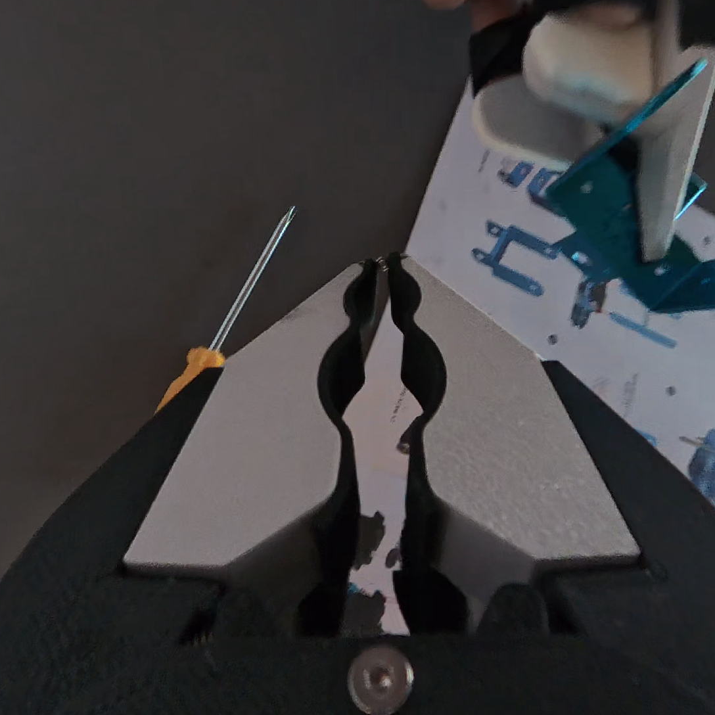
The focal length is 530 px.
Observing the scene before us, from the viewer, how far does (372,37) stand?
0.803ft

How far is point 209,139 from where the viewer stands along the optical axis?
0.235 metres

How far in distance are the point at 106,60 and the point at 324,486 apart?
0.228 metres

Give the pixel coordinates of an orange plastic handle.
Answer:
(196, 369)

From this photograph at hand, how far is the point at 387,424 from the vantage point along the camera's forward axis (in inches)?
10.46

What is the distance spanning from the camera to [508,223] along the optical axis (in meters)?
0.272

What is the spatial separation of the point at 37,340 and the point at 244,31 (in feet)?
0.534

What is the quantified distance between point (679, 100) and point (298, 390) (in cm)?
14.7

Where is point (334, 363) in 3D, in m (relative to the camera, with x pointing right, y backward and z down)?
(-0.004, -0.099, 0.001)

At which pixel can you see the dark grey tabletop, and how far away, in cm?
(32, 158), 22.0 cm

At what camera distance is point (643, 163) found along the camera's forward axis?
0.534ft

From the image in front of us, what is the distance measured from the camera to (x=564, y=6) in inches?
5.71

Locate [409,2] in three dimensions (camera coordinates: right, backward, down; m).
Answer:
(0.026, -0.246, -0.176)

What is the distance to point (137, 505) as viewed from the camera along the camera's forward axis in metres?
0.075

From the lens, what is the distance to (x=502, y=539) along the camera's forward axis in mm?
68
